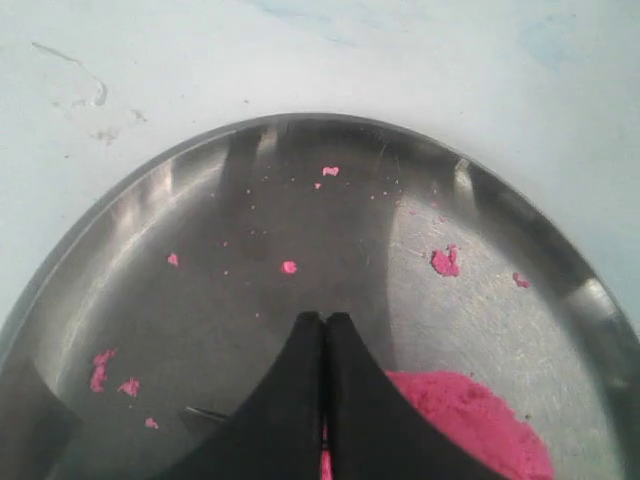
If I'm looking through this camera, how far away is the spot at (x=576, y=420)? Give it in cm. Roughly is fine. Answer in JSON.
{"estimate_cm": 21}
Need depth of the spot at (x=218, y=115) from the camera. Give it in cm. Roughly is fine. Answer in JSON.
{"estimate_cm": 21}
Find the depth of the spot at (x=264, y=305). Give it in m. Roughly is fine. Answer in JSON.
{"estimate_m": 0.18}
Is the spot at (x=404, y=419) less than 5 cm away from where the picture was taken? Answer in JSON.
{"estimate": false}
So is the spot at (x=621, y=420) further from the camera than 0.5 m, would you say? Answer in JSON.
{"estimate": false}
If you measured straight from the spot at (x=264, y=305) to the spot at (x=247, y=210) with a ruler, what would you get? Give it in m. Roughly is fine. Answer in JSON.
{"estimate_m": 0.04}
